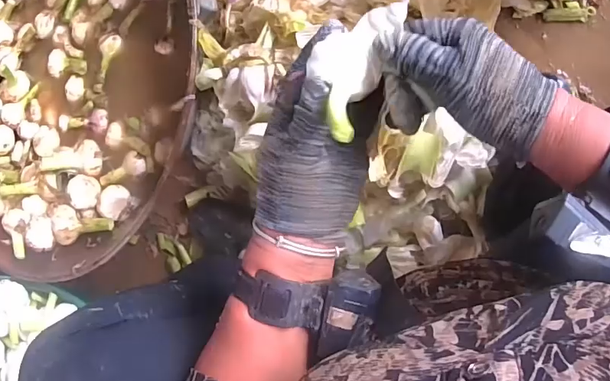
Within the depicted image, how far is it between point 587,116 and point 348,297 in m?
0.194

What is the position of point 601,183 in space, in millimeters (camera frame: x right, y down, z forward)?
(175, -5, 239)

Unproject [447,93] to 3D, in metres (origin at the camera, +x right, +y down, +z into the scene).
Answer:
(0.082, -0.056, 0.258)

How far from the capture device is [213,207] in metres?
0.708

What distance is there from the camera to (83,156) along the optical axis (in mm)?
698

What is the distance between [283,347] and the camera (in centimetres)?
33.3

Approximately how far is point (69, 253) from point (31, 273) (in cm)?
7.3

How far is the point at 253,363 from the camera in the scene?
0.322 m

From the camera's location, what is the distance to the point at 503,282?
32.7 cm

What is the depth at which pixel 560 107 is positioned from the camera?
24.5 cm

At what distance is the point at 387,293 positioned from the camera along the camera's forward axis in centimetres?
35.8

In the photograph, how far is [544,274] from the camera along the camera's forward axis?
0.328 m

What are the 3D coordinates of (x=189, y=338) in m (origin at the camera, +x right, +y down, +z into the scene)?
(-0.107, 0.135, 0.407)

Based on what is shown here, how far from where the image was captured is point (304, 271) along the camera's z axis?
33.3 centimetres

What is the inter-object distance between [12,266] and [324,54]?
0.646 m
